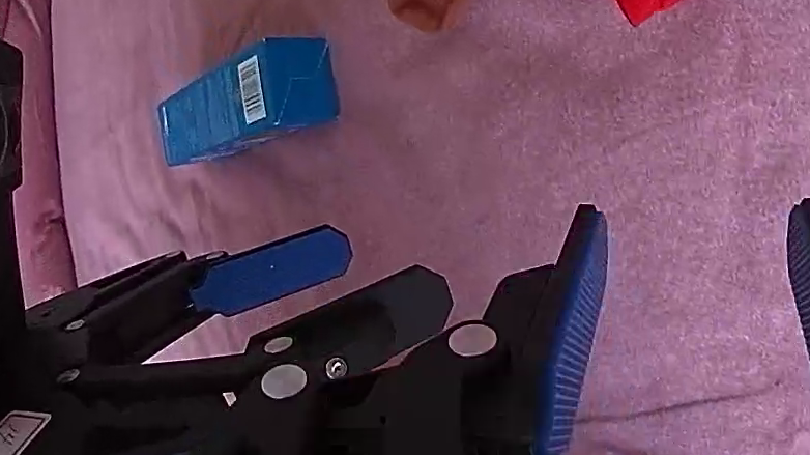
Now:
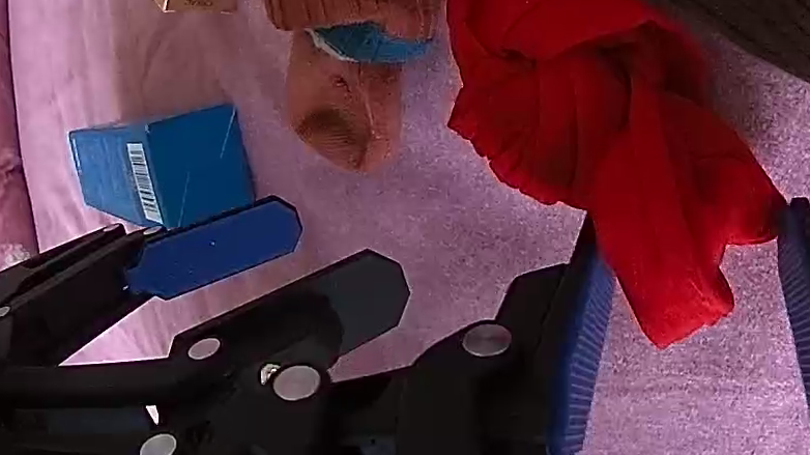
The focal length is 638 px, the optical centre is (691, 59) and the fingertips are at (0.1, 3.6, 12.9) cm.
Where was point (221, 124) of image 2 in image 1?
[317, 51]
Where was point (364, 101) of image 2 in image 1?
out of view
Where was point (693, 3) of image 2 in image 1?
out of view
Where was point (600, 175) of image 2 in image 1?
out of view
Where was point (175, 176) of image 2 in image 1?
[281, 81]
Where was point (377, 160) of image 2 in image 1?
[453, 19]
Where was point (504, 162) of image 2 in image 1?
out of view
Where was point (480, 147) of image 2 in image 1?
out of view
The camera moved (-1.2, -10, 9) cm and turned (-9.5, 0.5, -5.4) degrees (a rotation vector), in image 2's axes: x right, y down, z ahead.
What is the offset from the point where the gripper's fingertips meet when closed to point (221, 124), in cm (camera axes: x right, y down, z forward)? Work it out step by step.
Match in image 1: (317, 51)
Lens distortion: too large to triangulate
Estimated depth ≈ 20.6 cm
Right of the camera ≈ -19.1 cm
Down from the camera ≈ 2.6 cm
From the fingertips = (right, down, depth) − fingertips = (-19.1, 2.6, 20.6) − (0.1, 3.6, 12.9) = (-19.2, -1.0, 7.7) cm
If I closed now, would that point be between the fingertips? no
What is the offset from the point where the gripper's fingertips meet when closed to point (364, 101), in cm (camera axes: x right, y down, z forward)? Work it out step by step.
Match in image 1: out of view, so can't triangulate
Estimated depth ≈ 15.7 cm
Right of the camera ≈ -8.9 cm
Down from the camera ≈ 1.1 cm
From the fingertips = (right, down, depth) − fingertips = (-8.9, 1.1, 15.7) − (0.1, 3.6, 12.9) = (-9.0, -2.5, 2.8) cm
If I closed now, would that point be between the fingertips? no
